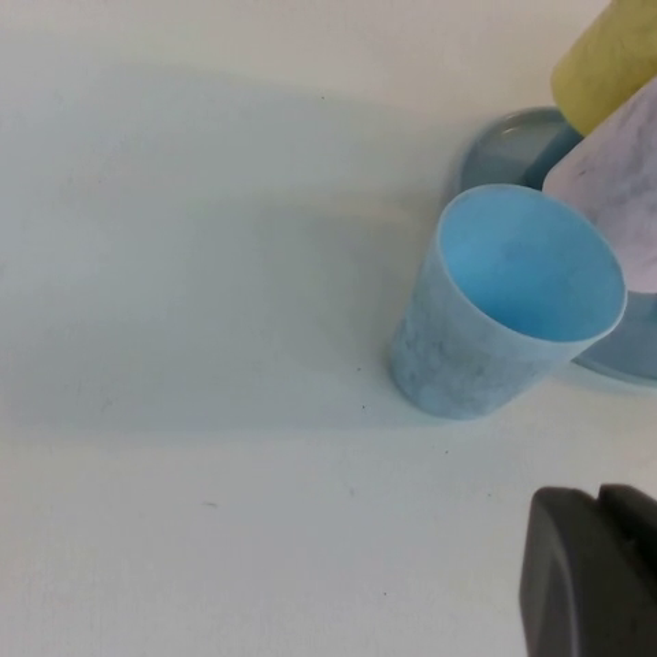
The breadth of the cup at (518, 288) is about ten centimetres.
